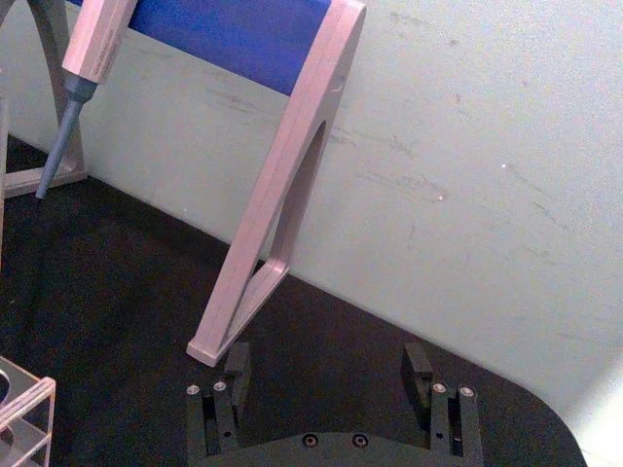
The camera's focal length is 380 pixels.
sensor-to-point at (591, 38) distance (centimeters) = 31
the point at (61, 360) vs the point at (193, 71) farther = point at (193, 71)
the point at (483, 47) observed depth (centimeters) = 33
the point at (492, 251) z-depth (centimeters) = 39
